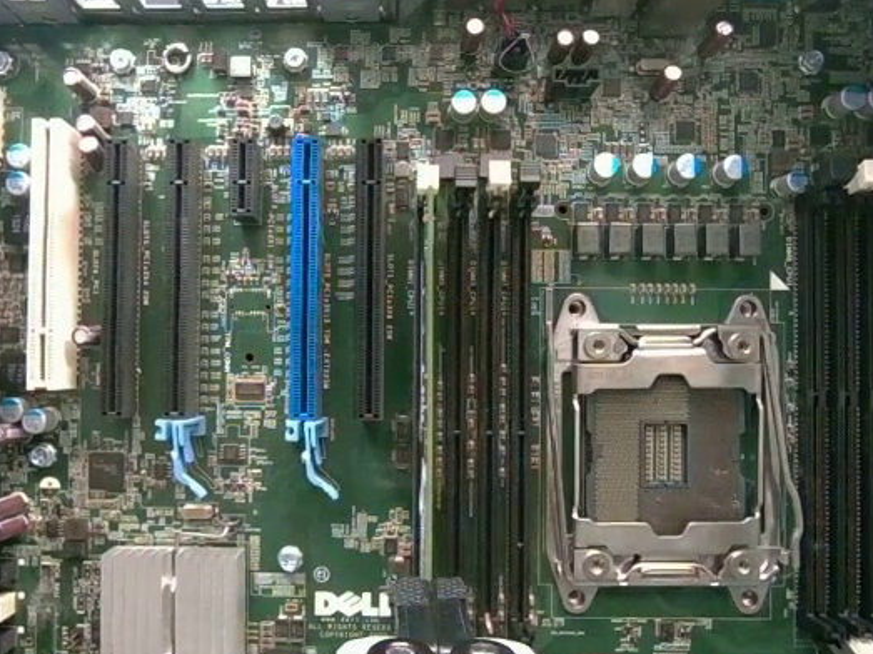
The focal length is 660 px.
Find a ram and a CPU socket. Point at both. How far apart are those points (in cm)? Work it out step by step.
Ram: pixel (424, 397), depth ≈ 19.8 cm
CPU socket: pixel (663, 444), depth ≈ 21.4 cm
Gap across the image ≈ 8.0 cm
Depth gap = 21.4 − 19.8 = 1.6 cm
Distance = √(gap across the image² + depth gap²) = √(8.0² + 1.6²) = 8.2 cm
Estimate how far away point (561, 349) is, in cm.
21.5
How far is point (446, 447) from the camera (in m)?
0.21
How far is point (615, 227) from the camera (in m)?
0.21
